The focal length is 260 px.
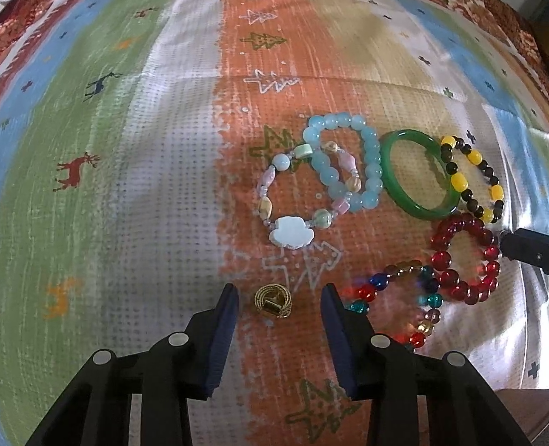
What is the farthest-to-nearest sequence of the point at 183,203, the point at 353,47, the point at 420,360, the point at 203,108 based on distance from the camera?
the point at 353,47
the point at 203,108
the point at 183,203
the point at 420,360

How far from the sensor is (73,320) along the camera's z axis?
10.1cm

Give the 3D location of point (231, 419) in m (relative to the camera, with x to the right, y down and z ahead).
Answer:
(-0.021, 0.092, 0.097)

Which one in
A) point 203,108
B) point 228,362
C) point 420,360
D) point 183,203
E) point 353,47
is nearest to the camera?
point 420,360

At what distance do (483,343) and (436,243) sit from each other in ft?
0.272

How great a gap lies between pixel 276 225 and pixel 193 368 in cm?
8.4

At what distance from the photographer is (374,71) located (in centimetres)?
20.0

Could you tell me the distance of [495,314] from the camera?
5.17 inches

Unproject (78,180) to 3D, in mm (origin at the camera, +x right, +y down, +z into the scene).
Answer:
(-124, -27, 130)

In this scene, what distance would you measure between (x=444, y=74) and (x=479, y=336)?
0.918 feet

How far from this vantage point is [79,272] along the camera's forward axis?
0.112 metres

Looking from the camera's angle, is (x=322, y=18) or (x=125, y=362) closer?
(x=125, y=362)

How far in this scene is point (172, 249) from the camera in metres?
0.124

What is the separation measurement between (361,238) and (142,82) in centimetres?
19.4

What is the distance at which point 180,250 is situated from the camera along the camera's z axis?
12.5 cm

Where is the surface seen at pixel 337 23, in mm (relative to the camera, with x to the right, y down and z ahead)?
(71, -231, 231)

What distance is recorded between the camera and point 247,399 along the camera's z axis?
102 mm

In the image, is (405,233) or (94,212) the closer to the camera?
(94,212)

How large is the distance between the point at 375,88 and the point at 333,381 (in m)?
0.217

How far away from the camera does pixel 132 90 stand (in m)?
0.160

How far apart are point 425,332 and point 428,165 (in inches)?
4.71

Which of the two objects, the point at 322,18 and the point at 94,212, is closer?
the point at 94,212

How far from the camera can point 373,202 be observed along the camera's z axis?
0.150 metres
